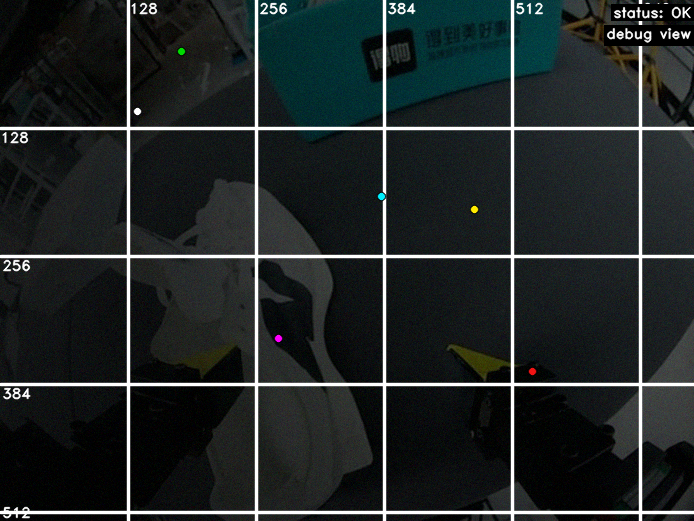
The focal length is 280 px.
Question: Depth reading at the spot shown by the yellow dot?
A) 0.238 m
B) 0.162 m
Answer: A

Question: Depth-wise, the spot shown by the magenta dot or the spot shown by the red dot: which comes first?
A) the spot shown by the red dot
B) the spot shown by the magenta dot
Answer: A

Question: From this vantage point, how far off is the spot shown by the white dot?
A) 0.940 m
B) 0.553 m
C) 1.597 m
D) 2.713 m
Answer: D

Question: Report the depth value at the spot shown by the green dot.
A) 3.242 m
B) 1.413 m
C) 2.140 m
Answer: A

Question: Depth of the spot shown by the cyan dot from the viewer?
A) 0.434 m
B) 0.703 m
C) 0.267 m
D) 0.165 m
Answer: C

